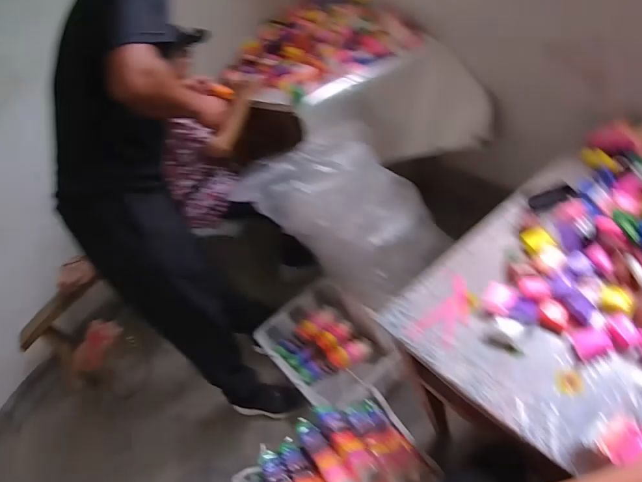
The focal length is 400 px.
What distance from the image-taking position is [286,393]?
1360 mm

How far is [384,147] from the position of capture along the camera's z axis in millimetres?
1405

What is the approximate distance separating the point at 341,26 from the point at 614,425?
160.1cm

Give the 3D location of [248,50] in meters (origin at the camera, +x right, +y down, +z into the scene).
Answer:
(-0.389, -0.907, 1.763)

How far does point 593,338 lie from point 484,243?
304mm

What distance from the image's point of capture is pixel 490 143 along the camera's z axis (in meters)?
1.357

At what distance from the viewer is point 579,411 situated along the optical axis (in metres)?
0.440

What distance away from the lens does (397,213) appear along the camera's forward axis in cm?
125.7

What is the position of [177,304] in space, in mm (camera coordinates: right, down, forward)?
(-421, 169, 1102)

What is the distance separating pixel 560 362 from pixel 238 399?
1.011 m

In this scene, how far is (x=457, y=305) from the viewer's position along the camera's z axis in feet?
2.163

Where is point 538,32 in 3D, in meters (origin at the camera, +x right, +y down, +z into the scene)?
(0.687, -0.750, 1.102)

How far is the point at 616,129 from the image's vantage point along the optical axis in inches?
33.75

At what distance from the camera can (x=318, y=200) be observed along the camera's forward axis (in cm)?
120.6

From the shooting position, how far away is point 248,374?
4.221ft
